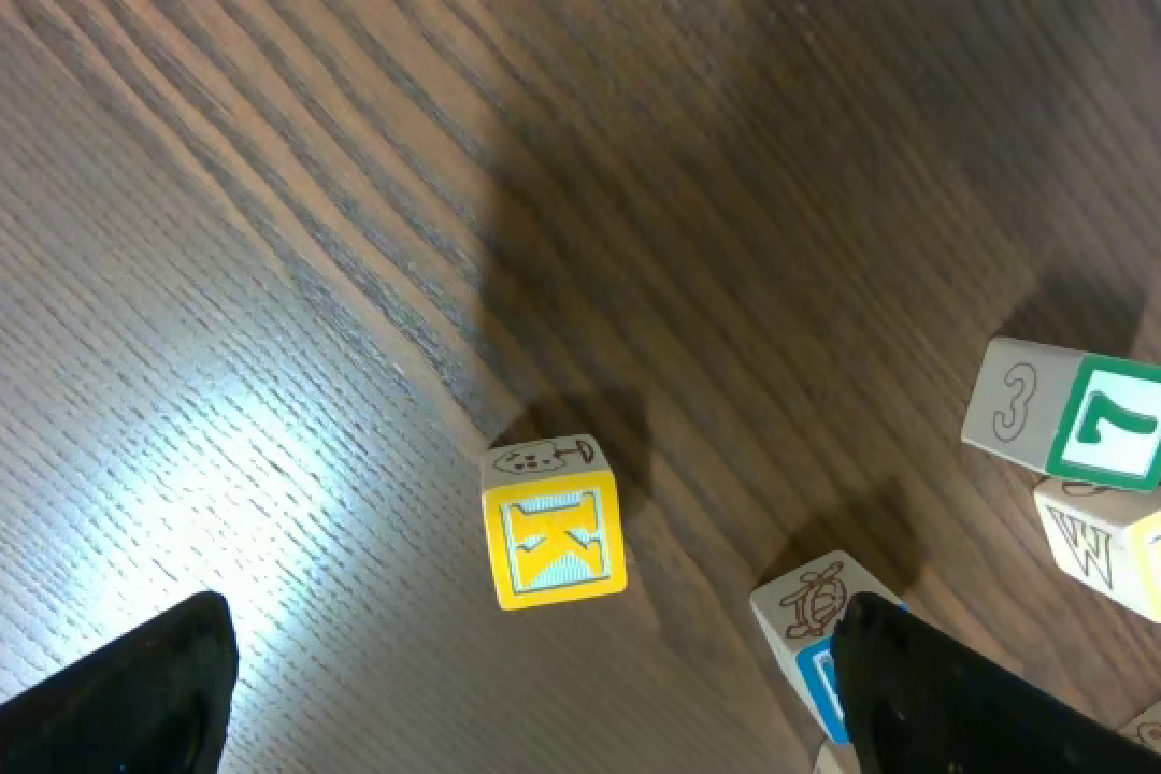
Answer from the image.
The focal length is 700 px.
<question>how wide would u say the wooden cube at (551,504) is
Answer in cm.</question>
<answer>2.9</answer>
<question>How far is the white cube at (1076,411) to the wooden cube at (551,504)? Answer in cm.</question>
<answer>12.3</answer>
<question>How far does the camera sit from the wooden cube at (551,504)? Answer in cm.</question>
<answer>15.4</answer>
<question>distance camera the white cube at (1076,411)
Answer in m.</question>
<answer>0.160</answer>
